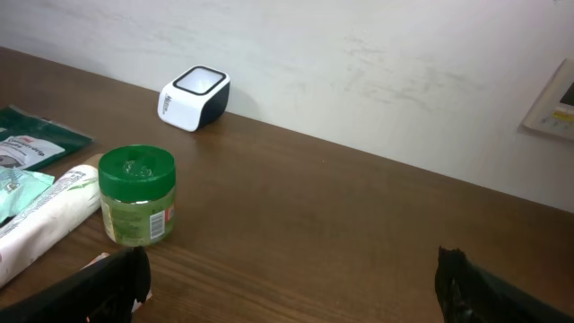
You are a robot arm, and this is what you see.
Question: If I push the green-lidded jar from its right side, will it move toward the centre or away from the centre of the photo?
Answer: away from the centre

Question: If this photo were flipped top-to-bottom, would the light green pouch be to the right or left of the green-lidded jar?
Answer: left

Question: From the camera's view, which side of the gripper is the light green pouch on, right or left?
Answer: left

